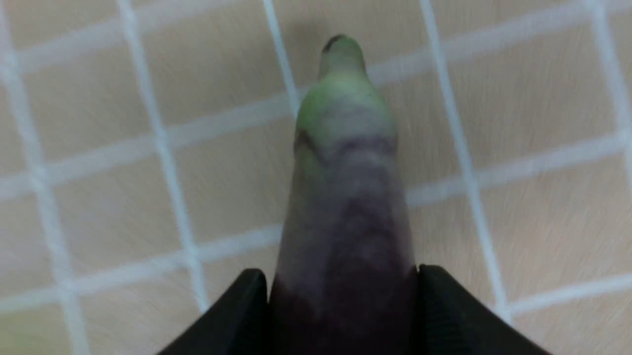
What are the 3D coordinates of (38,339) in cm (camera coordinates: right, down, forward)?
(-9.7, 5.2, 15.1)

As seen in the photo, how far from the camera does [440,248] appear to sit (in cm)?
13.5

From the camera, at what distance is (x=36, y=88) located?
0.15m

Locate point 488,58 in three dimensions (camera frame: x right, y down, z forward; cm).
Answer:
(4.8, -3.7, 13.3)

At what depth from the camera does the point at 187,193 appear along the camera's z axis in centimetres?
14.5

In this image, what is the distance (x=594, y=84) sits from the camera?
5.07 inches

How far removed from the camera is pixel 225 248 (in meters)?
0.14

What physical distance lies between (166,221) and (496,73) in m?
0.11

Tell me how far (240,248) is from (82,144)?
0.209 feet

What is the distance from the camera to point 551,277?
13.0 cm

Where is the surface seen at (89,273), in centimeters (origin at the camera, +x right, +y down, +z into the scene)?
(-7.8, 2.9, 14.9)

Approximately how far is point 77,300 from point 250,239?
0.06 meters

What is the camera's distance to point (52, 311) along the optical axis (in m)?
0.15

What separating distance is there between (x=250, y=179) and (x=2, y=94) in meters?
0.09

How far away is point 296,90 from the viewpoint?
14.1cm

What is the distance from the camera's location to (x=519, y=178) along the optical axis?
13.1 centimetres

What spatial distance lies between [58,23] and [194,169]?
0.07 m

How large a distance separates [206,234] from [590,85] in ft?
0.41
